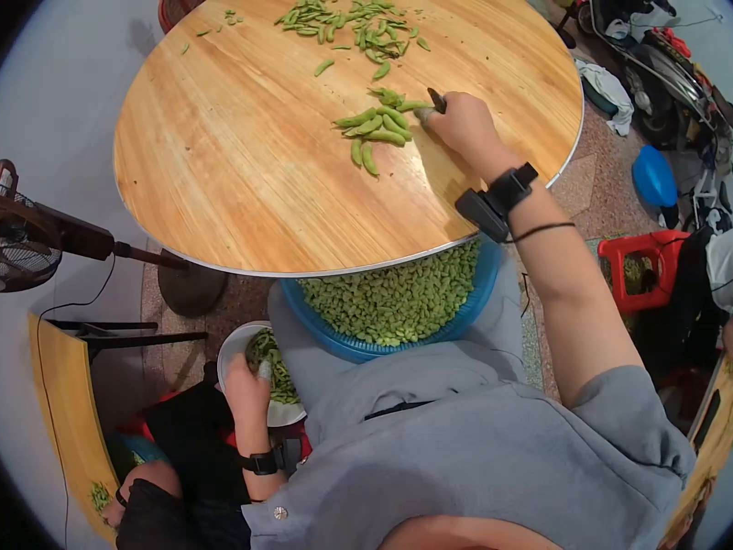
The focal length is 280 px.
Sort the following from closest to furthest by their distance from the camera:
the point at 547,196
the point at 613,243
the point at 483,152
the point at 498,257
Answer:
the point at 547,196 < the point at 483,152 < the point at 498,257 < the point at 613,243

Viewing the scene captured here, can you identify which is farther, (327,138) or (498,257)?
(498,257)

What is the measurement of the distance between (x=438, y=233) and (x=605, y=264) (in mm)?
1343

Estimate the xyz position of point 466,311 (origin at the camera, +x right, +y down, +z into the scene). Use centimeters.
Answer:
(18.8, 7.0, 50.4)

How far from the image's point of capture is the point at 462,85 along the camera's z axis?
0.366m

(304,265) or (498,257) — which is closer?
(304,265)

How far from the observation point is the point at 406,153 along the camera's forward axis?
14.10 inches

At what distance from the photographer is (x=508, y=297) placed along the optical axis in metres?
0.529

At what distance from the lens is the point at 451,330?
492 mm

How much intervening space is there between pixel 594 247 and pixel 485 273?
106.2 cm

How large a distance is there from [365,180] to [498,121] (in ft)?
0.781

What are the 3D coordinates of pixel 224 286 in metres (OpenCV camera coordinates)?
(-0.627, 0.055, 1.130)

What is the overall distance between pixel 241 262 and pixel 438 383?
0.293m

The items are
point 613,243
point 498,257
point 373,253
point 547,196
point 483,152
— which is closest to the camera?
point 547,196

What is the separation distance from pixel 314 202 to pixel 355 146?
0.310 ft

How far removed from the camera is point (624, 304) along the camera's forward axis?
0.876 m

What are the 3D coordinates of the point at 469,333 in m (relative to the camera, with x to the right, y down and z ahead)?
(0.184, 0.106, 0.476)

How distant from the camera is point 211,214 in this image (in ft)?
1.182

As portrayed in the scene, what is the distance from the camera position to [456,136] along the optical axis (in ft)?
0.935

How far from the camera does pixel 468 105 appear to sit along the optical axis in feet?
0.902

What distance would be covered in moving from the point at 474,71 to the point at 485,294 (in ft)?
1.363

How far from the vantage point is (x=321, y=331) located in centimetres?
50.1
